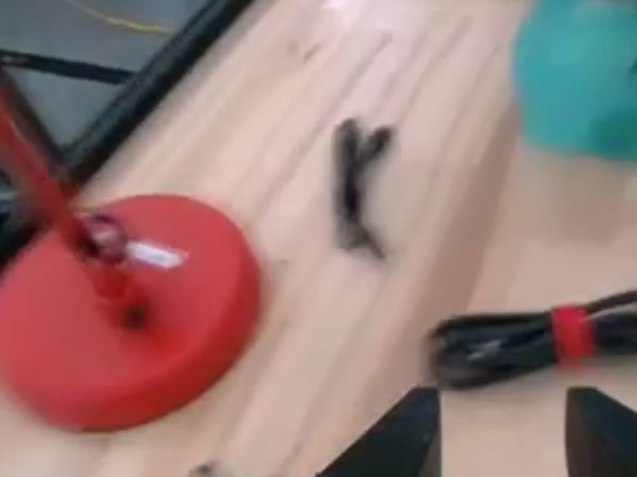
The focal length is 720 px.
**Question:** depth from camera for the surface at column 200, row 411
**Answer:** Roughly 37.1cm.

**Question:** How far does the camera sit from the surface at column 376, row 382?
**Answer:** Roughly 35.9cm.

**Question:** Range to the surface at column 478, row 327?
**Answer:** Roughly 34.6cm.

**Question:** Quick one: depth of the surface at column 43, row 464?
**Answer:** Roughly 37.1cm.

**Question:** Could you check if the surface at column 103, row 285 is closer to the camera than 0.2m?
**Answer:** No.

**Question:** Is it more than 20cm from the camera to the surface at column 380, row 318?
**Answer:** Yes.

